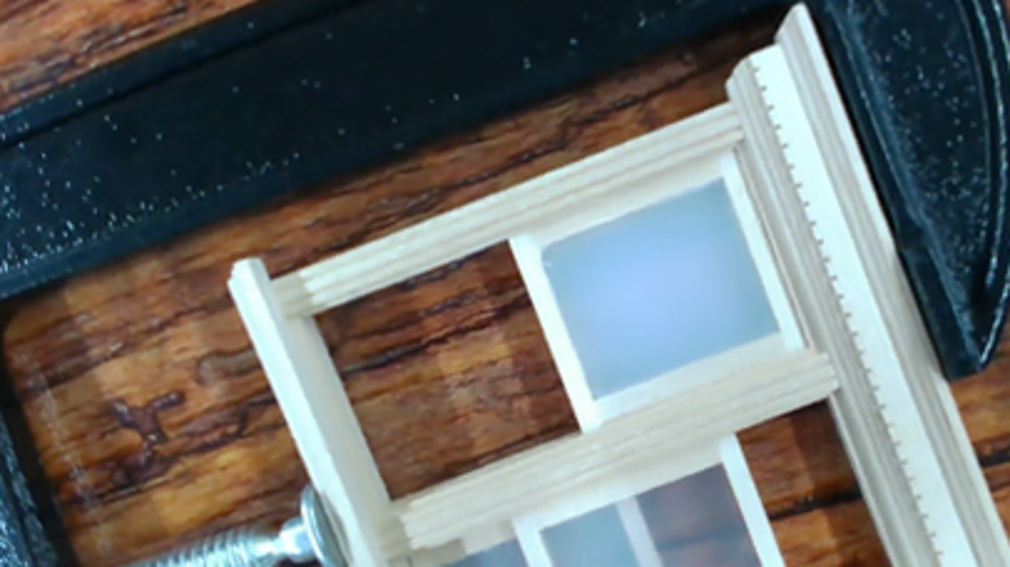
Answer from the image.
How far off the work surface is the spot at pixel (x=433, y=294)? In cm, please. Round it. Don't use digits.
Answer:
Zero centimetres.
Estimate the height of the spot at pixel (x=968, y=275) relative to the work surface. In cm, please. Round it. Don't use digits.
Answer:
Two centimetres.
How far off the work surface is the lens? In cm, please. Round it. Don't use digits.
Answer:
Twenty-eight centimetres.
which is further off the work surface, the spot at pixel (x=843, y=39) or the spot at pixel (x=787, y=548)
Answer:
The spot at pixel (x=843, y=39).
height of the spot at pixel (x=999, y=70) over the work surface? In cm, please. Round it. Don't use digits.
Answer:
Two centimetres.
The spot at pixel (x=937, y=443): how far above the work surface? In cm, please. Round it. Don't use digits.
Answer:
Two centimetres.
